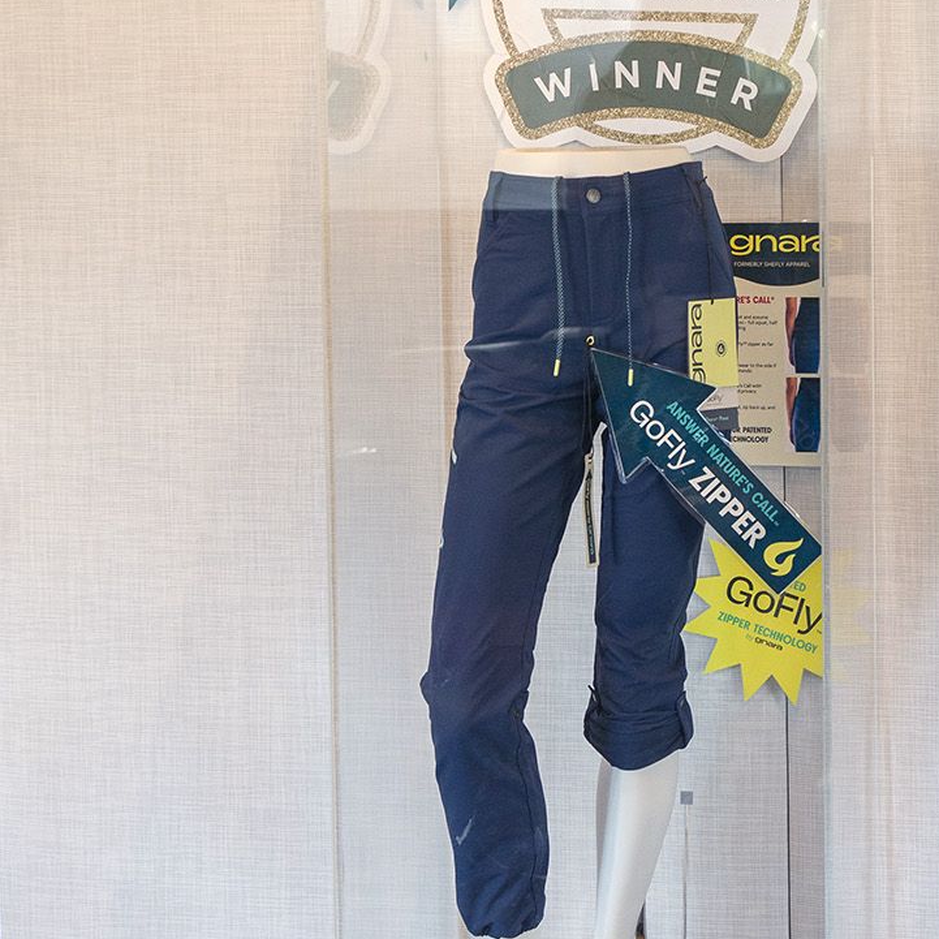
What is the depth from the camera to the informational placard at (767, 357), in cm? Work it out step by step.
Edges: (773, 221), (771, 465)
Physical size parallel to the image plane ≈ 26.3 cm
Size in the image = sqrt((773 - 771)^2 + (465 - 221)^2) = 244 px
Focal length ≈ 2280 px
Distance from the camera = focal length * physical size / size in the image = 2280 * 26.3 / 244 = 245.8 cm
